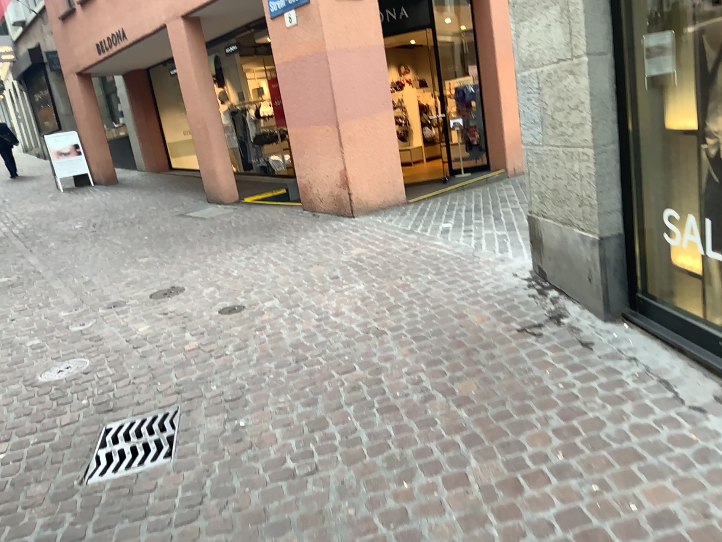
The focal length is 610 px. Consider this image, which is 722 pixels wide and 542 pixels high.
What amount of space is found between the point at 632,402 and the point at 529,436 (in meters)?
0.48

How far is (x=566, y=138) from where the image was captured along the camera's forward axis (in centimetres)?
328

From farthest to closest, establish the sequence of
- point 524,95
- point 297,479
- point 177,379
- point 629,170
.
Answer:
point 524,95 → point 177,379 → point 629,170 → point 297,479

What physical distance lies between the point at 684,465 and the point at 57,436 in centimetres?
274

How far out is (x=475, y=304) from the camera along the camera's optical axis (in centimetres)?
380

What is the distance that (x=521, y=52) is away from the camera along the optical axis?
3637mm

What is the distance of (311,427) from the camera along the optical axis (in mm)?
2699

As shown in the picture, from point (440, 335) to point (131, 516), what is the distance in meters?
1.83

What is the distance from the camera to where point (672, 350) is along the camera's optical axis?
111 inches

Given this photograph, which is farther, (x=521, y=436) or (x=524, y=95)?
(x=524, y=95)

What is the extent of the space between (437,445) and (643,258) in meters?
1.59

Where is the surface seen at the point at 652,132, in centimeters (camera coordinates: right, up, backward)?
(136, 64, -284)

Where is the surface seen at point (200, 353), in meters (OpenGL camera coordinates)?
(-0.99, -0.51, -3.73)

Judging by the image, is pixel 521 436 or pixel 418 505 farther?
pixel 521 436

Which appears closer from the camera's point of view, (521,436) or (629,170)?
(521,436)

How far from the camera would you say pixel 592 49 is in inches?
115

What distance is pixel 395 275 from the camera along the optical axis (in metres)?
4.55

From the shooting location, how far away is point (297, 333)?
12.5 feet

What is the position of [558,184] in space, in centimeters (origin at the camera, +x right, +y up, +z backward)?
(112, 49, -348)

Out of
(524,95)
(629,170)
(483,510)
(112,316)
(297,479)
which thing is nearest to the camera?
(483,510)

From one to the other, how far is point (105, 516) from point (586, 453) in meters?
1.81

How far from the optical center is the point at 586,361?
2.87 meters

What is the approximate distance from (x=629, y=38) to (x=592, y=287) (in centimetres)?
126
